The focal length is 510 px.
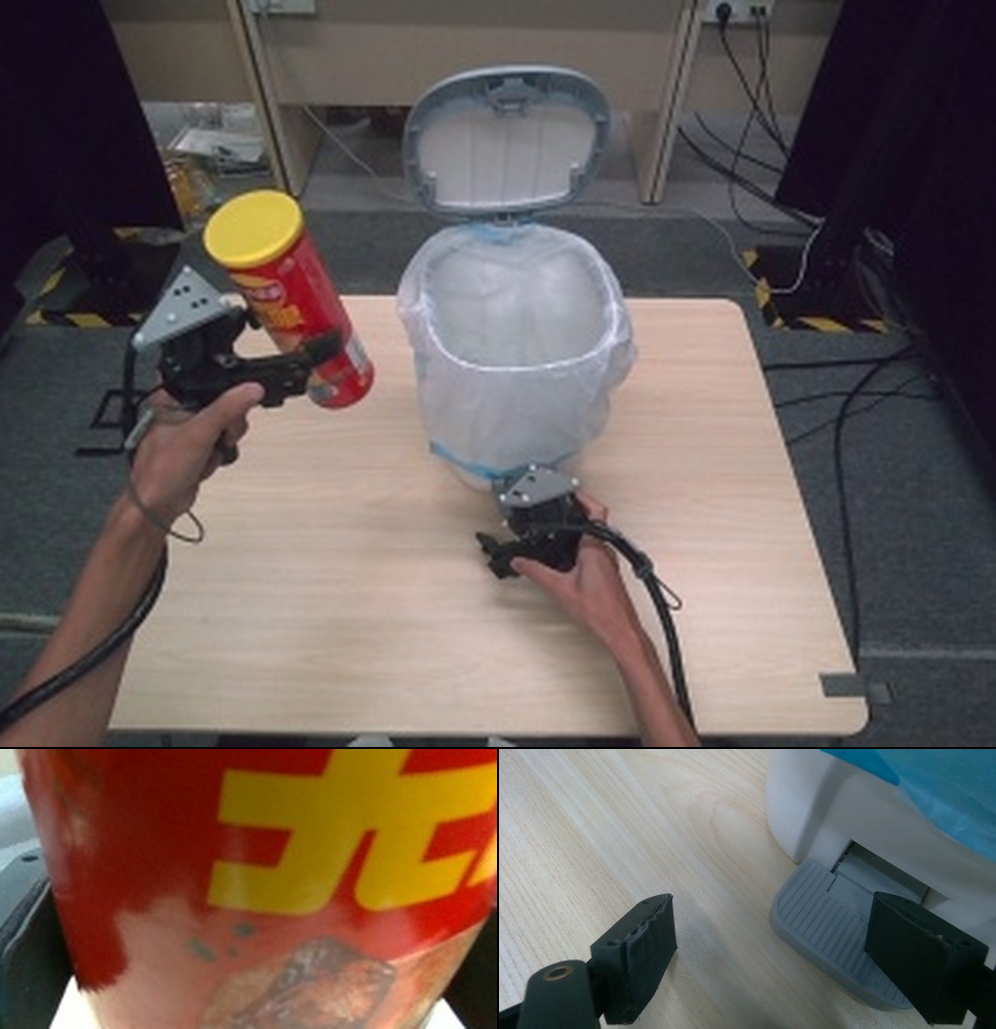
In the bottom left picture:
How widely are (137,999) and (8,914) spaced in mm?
24

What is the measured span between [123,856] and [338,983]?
0.096 ft

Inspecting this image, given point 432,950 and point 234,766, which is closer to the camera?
point 234,766

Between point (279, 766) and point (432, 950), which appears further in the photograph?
point (432, 950)

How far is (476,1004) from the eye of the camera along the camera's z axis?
9.1 cm

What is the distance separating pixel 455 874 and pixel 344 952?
0.047 feet

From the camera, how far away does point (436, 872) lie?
5.4 cm

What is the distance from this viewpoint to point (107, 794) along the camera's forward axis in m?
0.047

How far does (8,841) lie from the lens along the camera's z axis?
73.18 inches

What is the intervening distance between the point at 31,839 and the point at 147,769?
6.666 feet

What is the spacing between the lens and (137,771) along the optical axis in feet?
0.144

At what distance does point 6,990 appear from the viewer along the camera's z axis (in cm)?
6.9

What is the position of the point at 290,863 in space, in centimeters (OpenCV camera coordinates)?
(0.4, -0.3, 4.9)

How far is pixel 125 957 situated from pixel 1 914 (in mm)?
24

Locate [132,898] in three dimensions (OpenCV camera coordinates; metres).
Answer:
(-0.013, 0.001, 0.055)

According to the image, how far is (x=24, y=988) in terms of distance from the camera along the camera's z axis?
0.074 m

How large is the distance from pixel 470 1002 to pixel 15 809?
2.230 m

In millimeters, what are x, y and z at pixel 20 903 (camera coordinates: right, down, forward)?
(-35, 2, 75)

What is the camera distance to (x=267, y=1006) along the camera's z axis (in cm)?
6.3

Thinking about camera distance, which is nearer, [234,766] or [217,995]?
[234,766]

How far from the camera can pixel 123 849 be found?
1.99 inches
